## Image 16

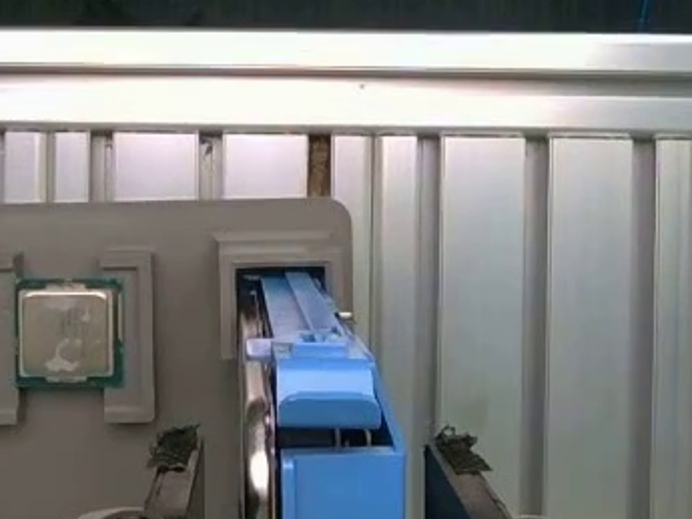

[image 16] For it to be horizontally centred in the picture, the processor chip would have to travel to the right.
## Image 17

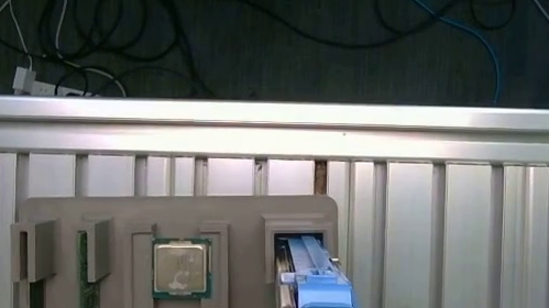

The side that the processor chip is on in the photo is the left.
